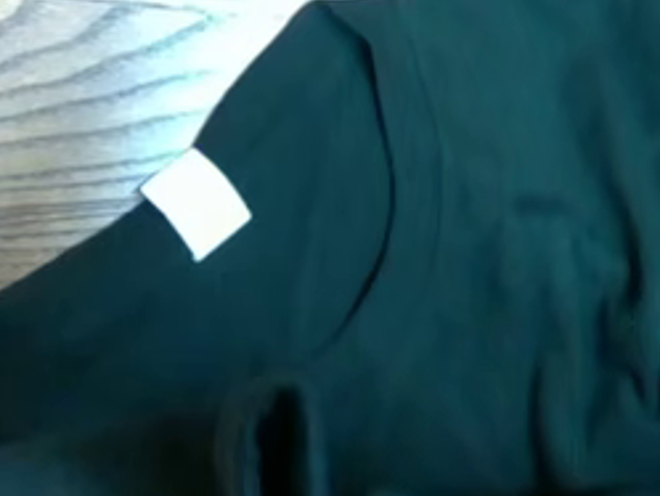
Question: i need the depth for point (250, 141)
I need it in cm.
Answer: 32.2 cm

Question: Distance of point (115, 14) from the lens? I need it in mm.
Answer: 315 mm

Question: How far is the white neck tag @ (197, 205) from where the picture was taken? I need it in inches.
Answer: 12.5 in

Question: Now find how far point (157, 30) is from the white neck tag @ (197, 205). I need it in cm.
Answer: 6.6 cm

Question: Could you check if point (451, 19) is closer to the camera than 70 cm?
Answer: yep

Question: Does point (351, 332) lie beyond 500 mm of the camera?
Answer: nope

